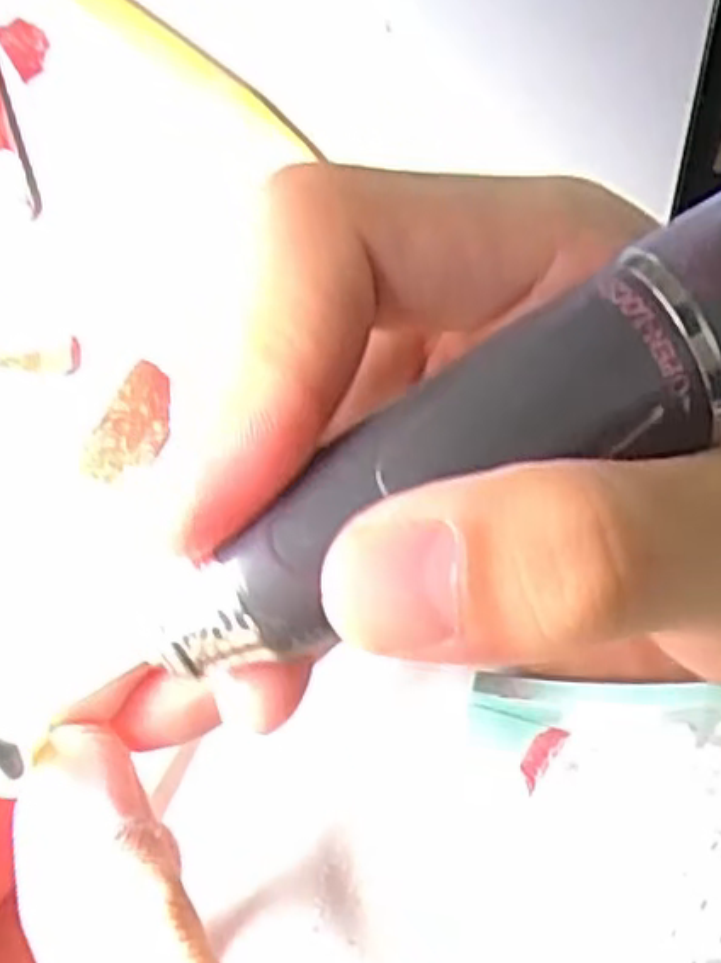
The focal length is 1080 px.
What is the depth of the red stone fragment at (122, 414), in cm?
23.5
